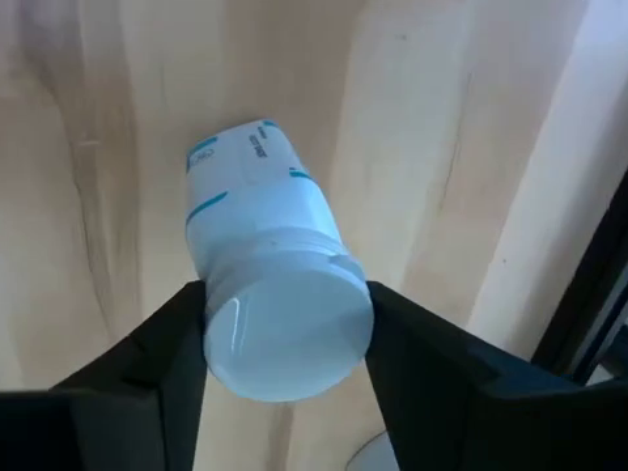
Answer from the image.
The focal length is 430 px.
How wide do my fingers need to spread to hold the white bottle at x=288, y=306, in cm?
3.7 cm

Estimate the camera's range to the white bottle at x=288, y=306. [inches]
3.4 in

